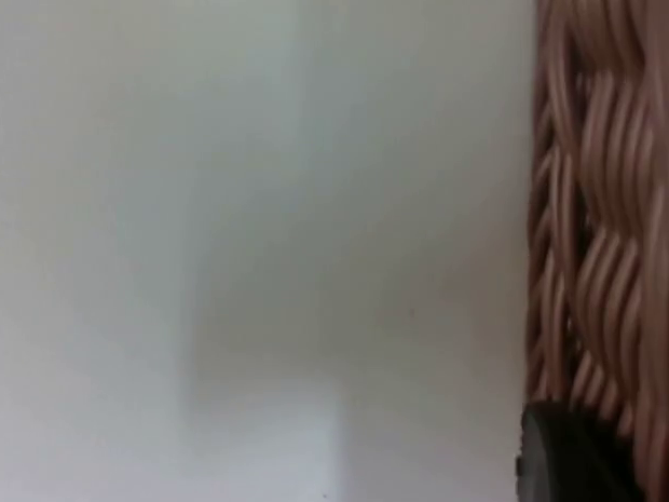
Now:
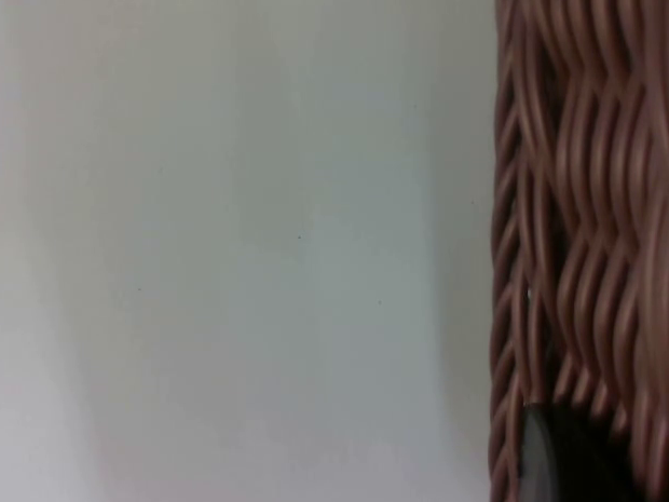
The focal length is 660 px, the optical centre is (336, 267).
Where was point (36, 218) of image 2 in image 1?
[187, 355]
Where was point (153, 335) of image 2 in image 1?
out of view
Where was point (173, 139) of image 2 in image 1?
[423, 261]
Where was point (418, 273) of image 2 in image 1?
out of view
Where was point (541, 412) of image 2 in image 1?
on the gripper
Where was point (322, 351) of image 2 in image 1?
out of view
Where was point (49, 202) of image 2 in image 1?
[213, 332]
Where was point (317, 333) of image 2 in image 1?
out of view
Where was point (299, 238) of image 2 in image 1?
hidden
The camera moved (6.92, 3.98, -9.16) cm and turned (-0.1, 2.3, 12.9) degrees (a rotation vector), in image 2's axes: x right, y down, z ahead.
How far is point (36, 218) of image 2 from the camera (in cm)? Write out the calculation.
Same point in image 1: (187, 355)
Lens distortion: small
Without the rotation = (187, 355) rotated by (0.1, -2.3, -12.9) degrees = (183, 389)
Parallax in y = 389 - 218 = 171 px
Pixels from centre = 389 - 267 = 122 px
Depth = (focal length × move down - pixels from centre × move ahead) / parallax = (660 × 3.98 - 122 × (-9.16)) / 171 = (2626.8 - (-1117.52)) / 171 = 3744.32 / 171 = 21.9 cm
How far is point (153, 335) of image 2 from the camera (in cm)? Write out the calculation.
Same point in image 1: out of view, so can't triangulate
Estimated depth ≈ 23.9 cm
